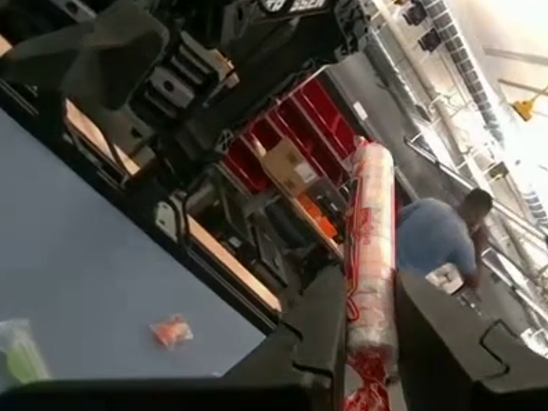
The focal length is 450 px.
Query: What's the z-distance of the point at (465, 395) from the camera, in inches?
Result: Roughly 2.3 inches from the viewpoint.
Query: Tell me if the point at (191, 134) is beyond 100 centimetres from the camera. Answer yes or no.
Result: No.
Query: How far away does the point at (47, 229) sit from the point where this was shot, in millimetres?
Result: Its depth is about 467 millimetres.
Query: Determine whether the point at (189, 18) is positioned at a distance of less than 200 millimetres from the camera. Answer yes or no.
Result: No.
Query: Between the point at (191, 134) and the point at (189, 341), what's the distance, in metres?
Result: Best guess: 0.261 metres.
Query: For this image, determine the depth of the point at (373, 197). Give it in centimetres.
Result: Approximately 11.9 centimetres.
